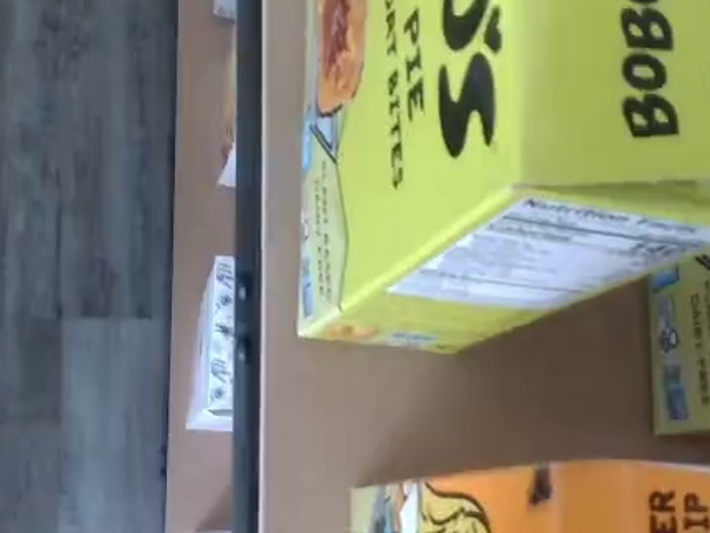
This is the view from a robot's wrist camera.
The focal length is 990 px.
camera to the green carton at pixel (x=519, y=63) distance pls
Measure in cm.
16.0
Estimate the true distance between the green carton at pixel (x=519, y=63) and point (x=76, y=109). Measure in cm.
95.0
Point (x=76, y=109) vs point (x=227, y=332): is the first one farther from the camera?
Yes.
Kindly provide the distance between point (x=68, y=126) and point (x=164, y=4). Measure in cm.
17.5
